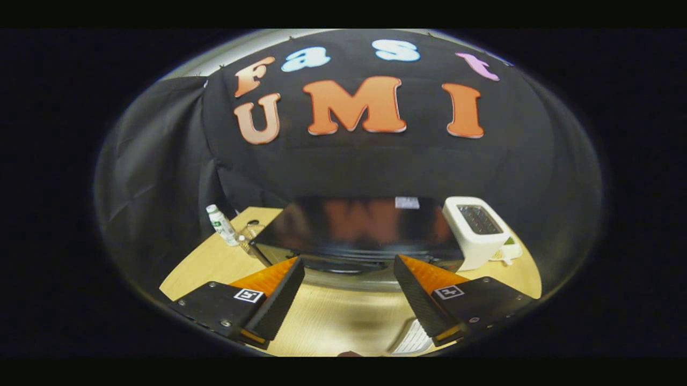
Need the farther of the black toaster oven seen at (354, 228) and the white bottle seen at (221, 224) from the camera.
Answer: The white bottle, by depth.
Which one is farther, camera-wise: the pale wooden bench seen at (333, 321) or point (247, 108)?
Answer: Point (247, 108) is deeper.
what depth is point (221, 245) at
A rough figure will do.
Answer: Depth: 0.62 meters.
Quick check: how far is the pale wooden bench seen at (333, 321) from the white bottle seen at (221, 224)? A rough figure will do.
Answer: Somewhere around 0.56 meters.
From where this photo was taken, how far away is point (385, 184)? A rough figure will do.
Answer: I'd say 0.69 meters.
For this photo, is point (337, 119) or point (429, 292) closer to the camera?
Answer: Going with point (429, 292).
